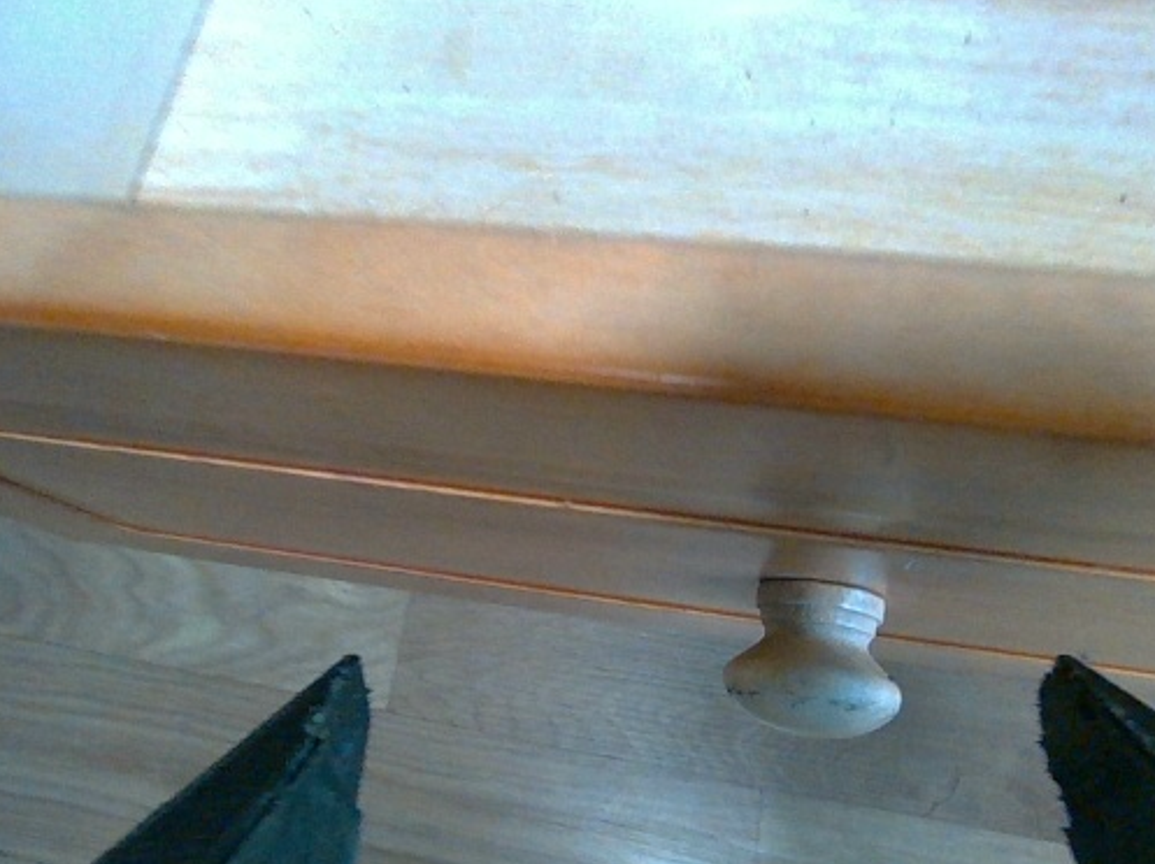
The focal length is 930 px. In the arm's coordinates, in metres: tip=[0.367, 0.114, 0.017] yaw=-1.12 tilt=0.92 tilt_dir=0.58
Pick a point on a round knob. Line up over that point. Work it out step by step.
Round knob: pixel (814, 656)
Where the gripper would land: (751, 805)
Offset right in the picture ≈ 0.015 m
Offset up in the picture ≈ 0.006 m
Picture right, in the arm's axes = (cos(yaw), sin(yaw)) = (cos(-1.12), sin(-1.12)) = (0.436, -0.900)
Picture up, in the arm's axes = (-sin(yaw), cos(yaw)) = (0.900, 0.436)
Move = offset right × picture right + offset up × picture up = 0.015 × (0.436, -0.900) + 0.006 × (0.900, 0.436) = (0.012, -0.011) m
Goal = tip + move = (0.367, 0.114) + (0.012, -0.011) = (0.379, 0.103) m
Length of the move = √(0.012² + (-0.011)²) = 0.016 m
Already lined up (within 0.02 m)? 0.016 < 0.02, so yes
